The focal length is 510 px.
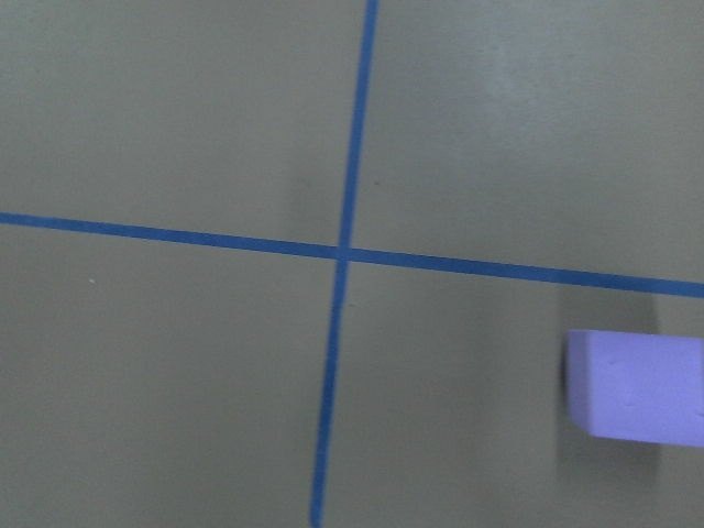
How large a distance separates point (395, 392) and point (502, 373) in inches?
3.08

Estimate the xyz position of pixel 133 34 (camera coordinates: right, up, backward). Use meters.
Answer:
(-0.195, 0.203, -0.452)

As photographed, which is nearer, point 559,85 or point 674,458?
point 674,458

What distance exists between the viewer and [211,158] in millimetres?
425

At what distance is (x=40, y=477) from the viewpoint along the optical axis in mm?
413

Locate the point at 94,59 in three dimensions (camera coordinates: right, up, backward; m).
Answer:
(-0.232, 0.182, -0.455)

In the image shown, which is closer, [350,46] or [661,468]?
[661,468]

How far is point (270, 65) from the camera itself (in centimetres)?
42.7

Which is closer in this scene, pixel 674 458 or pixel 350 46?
pixel 674 458

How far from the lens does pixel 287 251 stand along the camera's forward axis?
1.326 ft

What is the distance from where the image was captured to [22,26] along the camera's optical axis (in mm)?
473

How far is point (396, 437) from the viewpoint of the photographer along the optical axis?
14.63 inches

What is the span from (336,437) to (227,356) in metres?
0.105

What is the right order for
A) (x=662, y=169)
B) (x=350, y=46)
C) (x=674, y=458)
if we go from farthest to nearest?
(x=350, y=46)
(x=662, y=169)
(x=674, y=458)

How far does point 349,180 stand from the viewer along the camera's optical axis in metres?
0.404

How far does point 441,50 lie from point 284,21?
136 millimetres

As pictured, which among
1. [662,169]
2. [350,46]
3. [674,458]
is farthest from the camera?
[350,46]

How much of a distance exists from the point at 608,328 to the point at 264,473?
273mm

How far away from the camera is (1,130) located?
1.512 ft

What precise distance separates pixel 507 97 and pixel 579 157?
7.1cm

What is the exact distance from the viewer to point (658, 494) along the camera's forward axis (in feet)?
1.114

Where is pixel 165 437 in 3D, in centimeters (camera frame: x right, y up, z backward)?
(-14.7, -13.8, -39.9)

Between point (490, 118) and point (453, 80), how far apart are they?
4.2 centimetres
